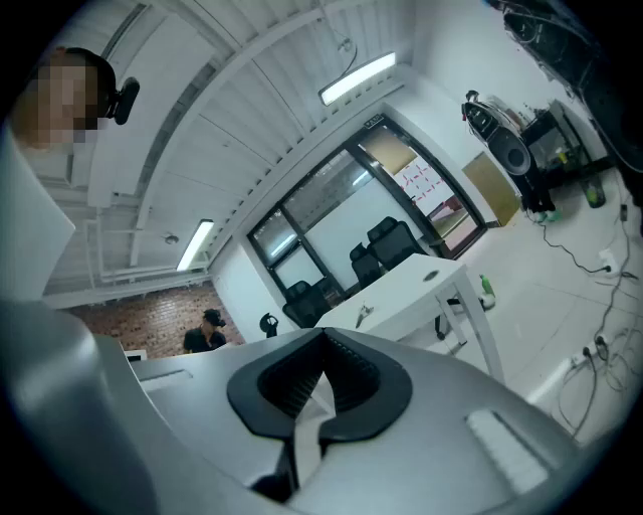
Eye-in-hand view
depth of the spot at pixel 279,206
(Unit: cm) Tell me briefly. Along the camera's viewing axis, the spot at pixel 279,206 is 258.7 cm out.
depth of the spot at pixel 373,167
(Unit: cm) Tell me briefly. Along the camera's viewing axis, the spot at pixel 373,167 is 209.0 cm out.
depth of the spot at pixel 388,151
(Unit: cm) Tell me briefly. Along the camera's viewing axis, the spot at pixel 388,151 is 200.4 cm out.
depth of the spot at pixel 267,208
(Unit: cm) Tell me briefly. Along the camera's viewing axis, the spot at pixel 267,208 is 259.2 cm out.
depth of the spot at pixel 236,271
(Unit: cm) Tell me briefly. Along the camera's viewing axis, the spot at pixel 236,271 is 260.6 cm out.
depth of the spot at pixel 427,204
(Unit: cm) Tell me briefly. Along the camera's viewing axis, the spot at pixel 427,204 is 187.1 cm out.
